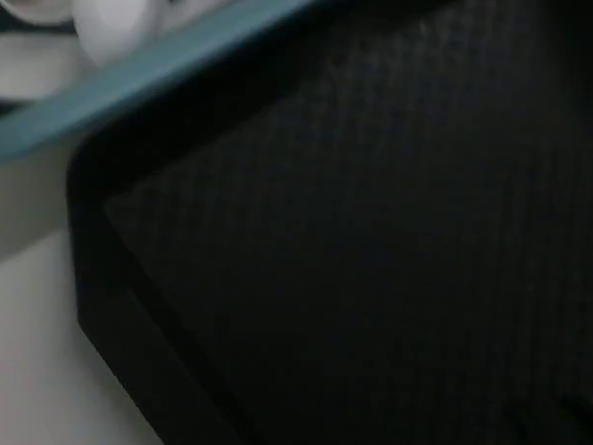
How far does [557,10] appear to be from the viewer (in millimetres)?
456

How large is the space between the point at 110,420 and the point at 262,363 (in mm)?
70

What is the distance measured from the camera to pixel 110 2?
366 millimetres

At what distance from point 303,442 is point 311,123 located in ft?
0.477

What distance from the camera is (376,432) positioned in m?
0.390

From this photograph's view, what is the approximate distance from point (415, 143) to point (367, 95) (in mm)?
32

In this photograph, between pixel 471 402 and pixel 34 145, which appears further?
pixel 471 402

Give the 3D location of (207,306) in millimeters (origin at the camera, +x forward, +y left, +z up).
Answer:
(384, 39, -37)

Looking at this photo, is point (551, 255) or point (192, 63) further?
point (551, 255)

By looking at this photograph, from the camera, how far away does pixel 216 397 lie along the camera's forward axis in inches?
14.82

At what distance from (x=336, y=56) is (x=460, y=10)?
2.75 inches

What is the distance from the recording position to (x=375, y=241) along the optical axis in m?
0.408

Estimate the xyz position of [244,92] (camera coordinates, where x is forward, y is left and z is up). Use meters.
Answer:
(0.408, 0.024, 0.060)

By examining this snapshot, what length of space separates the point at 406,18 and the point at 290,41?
0.060m

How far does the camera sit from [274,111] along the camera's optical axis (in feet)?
1.347

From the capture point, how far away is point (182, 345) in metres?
0.378

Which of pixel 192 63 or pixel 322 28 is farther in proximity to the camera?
pixel 322 28

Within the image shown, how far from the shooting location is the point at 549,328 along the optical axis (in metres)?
0.419

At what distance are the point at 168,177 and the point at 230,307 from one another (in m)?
0.065

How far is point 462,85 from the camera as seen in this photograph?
1.430 ft

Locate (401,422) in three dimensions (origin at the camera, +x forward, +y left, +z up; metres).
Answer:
(0.393, -0.046, -0.089)
